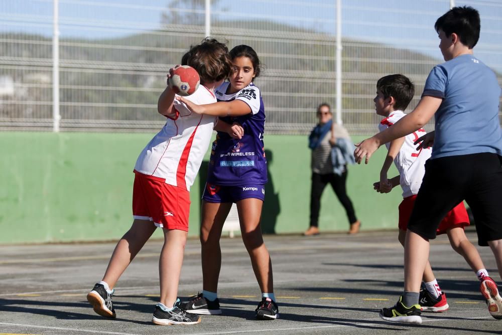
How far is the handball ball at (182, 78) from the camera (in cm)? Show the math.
Endpoints: (168, 80), (200, 80)
Real span ≈ 19.5 cm
Span in the image = 200 - 168 = 32 px
Focal length ≈ 1830 px
Distance from the camera = focal length · real span / span in the image = 1830 · 19.5 / 32 = 1115.2 cm
